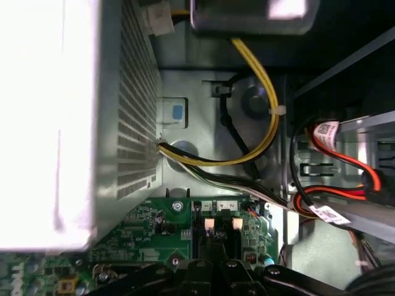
Distance from camera: which is greater, the slot latches near (206, 206) or the power supply near (56, 123)? Tell me briefly.
The slot latches is further.
How much distance separates the camera from the surface at (134, 188)? Tell me briefly.
99 mm from the camera.
Can you estimate how far the power supply near (56, 123) is from the slot latches near (206, 206)? Tell me briefly.
I get 154 mm.
In this picture, how far from the camera is the surface at (117, 280)? Tell me briefly.
90 mm, roughly.
Let me know the depth of the surface at (221, 98). Tell me briefly.
I'd estimate 211 mm.
Say the depth of the surface at (261, 278). Tell me briefly.
The depth is 99 mm.
Which has the larger depth value, the surface at (109, 55) or the surface at (285, 80)? Tell me briefly.
The surface at (285, 80), I'd say.
